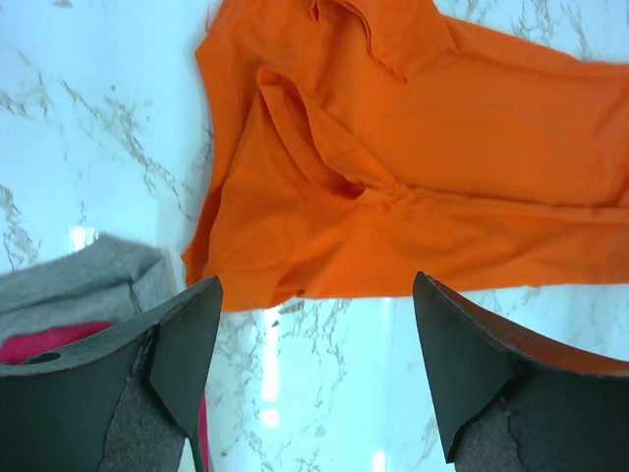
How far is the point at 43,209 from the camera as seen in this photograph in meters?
0.278

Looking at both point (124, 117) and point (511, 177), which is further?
point (511, 177)

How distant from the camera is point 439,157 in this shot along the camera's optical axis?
0.400m

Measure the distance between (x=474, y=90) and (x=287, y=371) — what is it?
1.140 ft

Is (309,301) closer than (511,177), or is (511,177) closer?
(309,301)

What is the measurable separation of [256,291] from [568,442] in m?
0.273

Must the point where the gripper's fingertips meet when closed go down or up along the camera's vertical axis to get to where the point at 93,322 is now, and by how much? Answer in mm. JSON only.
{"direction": "down", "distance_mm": 44}

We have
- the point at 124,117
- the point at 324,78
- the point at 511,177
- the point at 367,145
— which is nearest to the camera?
the point at 124,117

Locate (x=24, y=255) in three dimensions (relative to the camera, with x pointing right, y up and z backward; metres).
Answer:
(-0.215, -0.013, -0.277)

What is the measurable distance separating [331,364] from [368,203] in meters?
0.163

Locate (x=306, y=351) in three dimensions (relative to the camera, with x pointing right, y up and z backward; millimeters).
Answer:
(-14, -110, -371)

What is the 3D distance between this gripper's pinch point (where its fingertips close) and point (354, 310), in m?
0.245

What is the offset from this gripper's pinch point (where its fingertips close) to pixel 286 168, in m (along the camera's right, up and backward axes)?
(-0.027, 0.077, -0.180)

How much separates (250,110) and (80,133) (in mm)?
127

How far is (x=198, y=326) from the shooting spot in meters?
0.119

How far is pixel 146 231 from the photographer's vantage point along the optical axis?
0.306m

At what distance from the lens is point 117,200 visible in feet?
0.971

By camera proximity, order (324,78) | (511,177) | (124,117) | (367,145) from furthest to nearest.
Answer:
(511,177) → (367,145) → (324,78) → (124,117)

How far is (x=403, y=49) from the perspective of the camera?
1.182ft

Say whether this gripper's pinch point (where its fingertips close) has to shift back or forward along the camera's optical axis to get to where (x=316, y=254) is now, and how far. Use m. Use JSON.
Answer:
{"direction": "forward", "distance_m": 0.194}

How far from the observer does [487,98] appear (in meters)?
0.417

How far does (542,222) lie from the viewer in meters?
0.466

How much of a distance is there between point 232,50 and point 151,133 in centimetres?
9.3

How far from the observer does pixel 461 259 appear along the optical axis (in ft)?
1.386

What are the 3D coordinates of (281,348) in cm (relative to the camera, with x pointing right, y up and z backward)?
(-3.6, -10.4, -36.1)

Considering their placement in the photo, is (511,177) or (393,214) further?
(511,177)

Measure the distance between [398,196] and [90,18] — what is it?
28.6cm
